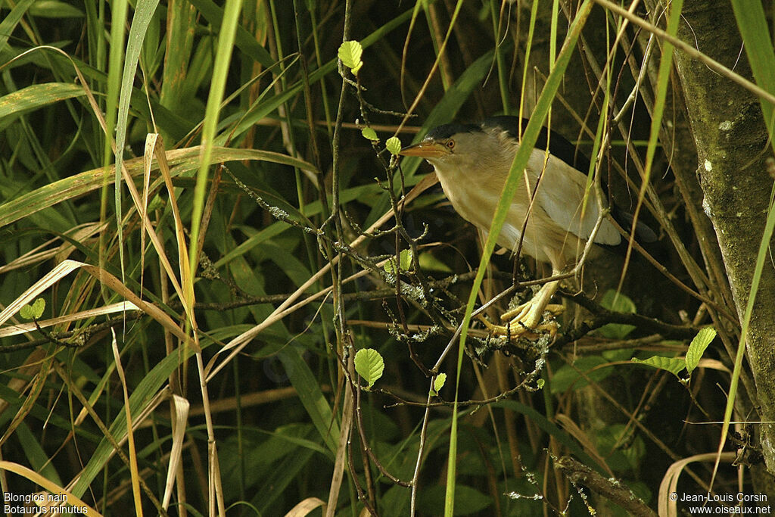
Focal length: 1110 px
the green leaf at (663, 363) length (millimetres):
48
